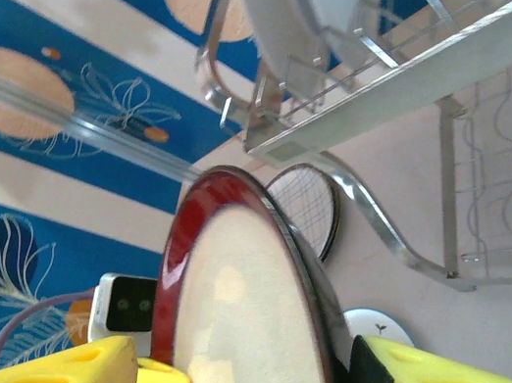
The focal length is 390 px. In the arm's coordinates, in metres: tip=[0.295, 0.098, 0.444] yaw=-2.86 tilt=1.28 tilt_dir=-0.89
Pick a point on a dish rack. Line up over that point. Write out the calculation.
Dish rack: pixel (486, 27)
Going straight down, the gripper lands: right of the picture
Offset right in the picture ~ 0.070 m (measured in the arm's xy plane; from this camera angle, the point appears left of the landing spot)
Offset up in the picture ~ 0.126 m
Picture right, in the arm's axes = (cos(yaw), sin(yaw)) = (cos(-2.86), sin(-2.86)) = (-0.961, -0.278)
Picture up, in the arm's axes = (-sin(yaw), cos(yaw)) = (0.278, -0.961)
Move = offset right * picture right + offset up * picture up = 0.070 * (-0.961, -0.278) + 0.126 * (0.278, -0.961) = (-0.032, -0.141) m
New position = tip + move = (0.295, 0.098) + (-0.032, -0.141) = (0.263, -0.043) m
Length of the move = sqrt((-0.032)**2 + (-0.141)**2) = 0.145 m
Lined up already (within 0.02 m)? 0.145 >= 0.02, so no
